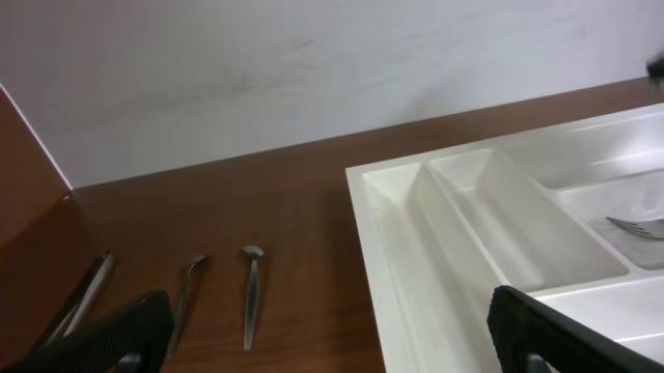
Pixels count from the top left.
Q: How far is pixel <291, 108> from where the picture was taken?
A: Around 59.5 centimetres.
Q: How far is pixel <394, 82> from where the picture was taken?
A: Around 57.9 centimetres.
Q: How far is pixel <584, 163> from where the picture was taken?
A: Around 40.3 centimetres.
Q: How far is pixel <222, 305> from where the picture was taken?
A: Around 33.1 centimetres.
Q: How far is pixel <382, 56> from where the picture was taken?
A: Around 55.7 centimetres.
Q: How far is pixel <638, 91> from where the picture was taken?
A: Around 54.2 centimetres.
